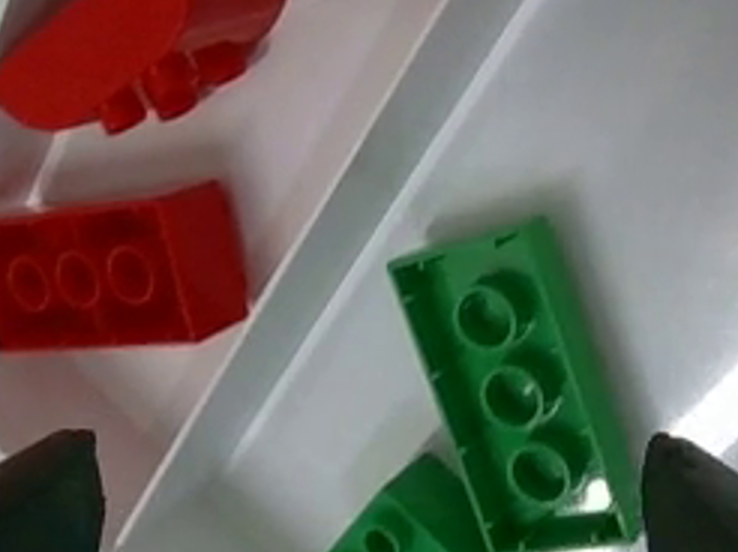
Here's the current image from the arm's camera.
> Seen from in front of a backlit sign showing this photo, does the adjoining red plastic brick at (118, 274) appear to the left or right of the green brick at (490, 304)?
Left
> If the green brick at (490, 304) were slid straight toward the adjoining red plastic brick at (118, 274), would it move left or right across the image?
Left
